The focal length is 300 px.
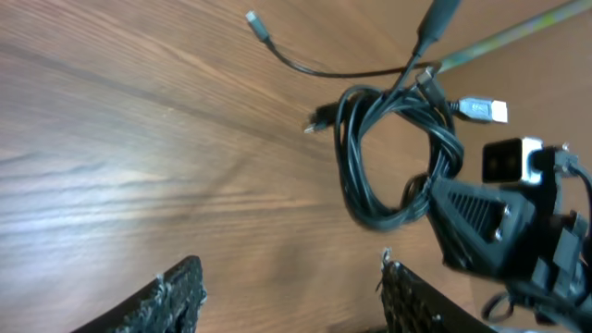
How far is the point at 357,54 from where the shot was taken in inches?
27.74

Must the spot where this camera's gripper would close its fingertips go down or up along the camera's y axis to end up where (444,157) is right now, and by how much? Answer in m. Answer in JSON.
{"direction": "up", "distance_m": 0.041}

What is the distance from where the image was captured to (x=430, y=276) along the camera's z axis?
0.706m

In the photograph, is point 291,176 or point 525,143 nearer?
point 525,143

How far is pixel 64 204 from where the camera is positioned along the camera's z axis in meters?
0.253

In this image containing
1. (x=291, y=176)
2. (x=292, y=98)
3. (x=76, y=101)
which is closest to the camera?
(x=76, y=101)

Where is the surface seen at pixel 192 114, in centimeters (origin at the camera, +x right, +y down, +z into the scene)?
(-12.5, -6.3, 36.0)

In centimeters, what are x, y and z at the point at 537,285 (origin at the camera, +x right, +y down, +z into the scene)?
(16.2, 8.0, 20.0)

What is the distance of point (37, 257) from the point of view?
0.767ft

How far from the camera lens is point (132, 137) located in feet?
1.002

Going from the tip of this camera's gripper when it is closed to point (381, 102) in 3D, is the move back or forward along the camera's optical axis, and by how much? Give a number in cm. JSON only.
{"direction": "forward", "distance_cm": 9.5}

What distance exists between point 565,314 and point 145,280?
1.183 ft

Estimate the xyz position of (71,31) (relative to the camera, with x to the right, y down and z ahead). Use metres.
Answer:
(-0.217, -0.130, 0.287)

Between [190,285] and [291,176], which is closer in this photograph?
[190,285]

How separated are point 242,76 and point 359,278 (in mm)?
381

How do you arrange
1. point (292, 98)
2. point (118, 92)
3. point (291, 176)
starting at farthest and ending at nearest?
point (292, 98), point (291, 176), point (118, 92)

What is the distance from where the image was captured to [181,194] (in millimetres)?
328

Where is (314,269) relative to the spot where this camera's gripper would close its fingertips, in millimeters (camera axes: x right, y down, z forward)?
(26, 118, 348)

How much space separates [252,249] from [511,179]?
0.936 feet

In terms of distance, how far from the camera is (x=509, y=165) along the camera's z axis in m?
0.269

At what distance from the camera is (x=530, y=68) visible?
2.851ft

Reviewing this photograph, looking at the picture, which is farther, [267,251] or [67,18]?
[267,251]

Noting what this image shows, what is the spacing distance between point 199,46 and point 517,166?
37.9cm

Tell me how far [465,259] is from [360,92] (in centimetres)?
15.9

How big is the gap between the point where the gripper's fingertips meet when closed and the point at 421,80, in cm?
14.9

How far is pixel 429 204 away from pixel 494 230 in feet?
0.172

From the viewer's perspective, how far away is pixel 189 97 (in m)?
0.362
